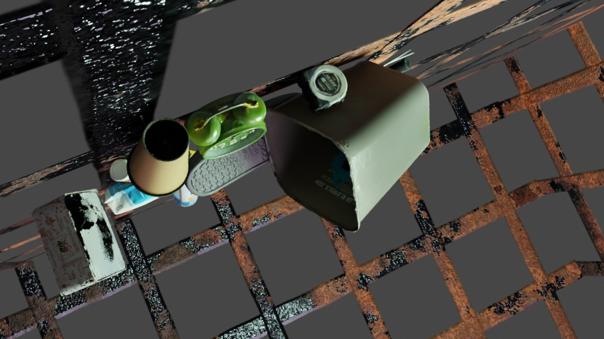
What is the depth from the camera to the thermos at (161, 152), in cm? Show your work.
Edge pixels: (158, 119), (158, 197)
True size across the view: about 10.8 cm
Apparent size = 197 - 119 = 78 px
Focal length: about 610 px
Depth = focal length * true size / apparent size = 610 * 10.8 / 78 = 84.5 cm
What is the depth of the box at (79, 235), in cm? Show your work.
Edge pixels: (63, 194), (95, 283)
True size across the view: about 19.1 cm
Apparent size = sqrt((95 - 63)^2 + (283 - 194)^2) = 95 px
Depth = focal length * true size / apparent size = 610 * 19.1 / 95 = 122.6 cm
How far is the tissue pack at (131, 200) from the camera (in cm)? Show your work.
Edge pixels: (114, 214), (157, 197)
True size across the view: about 9.6 cm
Apparent size = sqrt((157 - 114)^2 + (214 - 197)^2) = 46 px
Depth = focal length * true size / apparent size = 610 * 9.6 / 46 = 127.3 cm
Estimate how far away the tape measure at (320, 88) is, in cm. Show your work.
Edge pixels: (303, 95), (345, 76)
True size across the view: about 6.9 cm
Apparent size = sqrt((345 - 303)^2 + (95 - 76)^2) = 46 px
Depth = focal length * true size / apparent size = 610 * 6.9 / 46 = 91.5 cm
